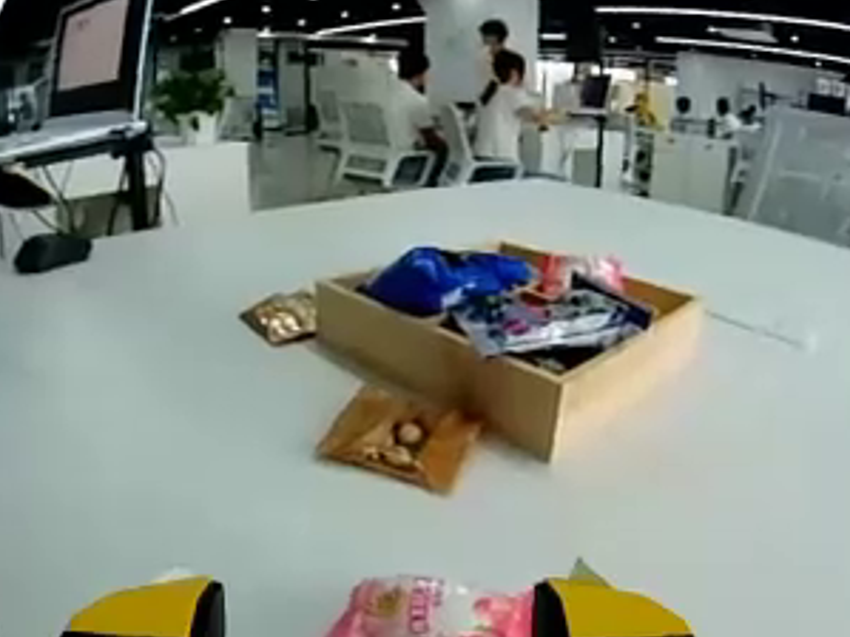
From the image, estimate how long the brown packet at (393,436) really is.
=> Approx. 0.073 m.
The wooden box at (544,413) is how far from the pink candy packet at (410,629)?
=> Approx. 0.146 m.
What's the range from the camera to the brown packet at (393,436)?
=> Approx. 0.296 m.
